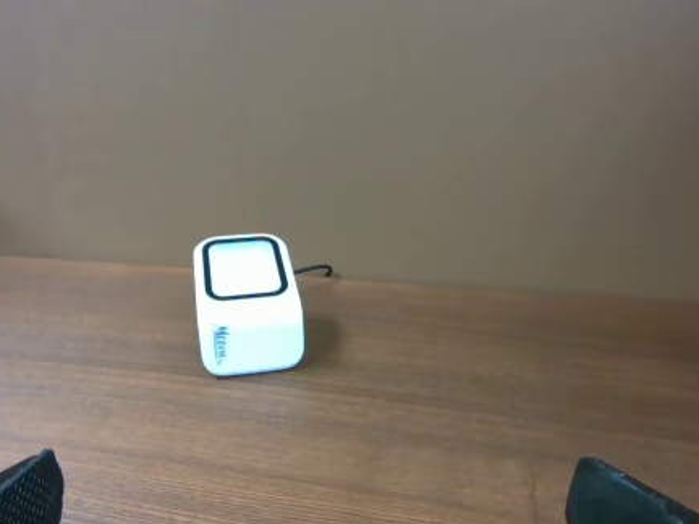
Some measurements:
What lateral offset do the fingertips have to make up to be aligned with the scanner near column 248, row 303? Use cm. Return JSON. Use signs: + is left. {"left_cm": 5.9}
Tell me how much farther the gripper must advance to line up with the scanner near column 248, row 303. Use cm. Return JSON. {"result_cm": 32.8}
